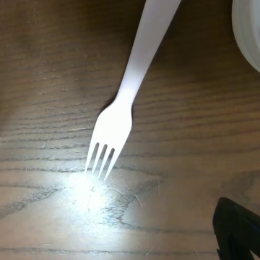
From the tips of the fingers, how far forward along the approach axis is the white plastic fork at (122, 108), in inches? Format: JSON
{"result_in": 3.3}
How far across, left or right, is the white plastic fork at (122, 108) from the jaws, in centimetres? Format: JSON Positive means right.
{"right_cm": 1.7}
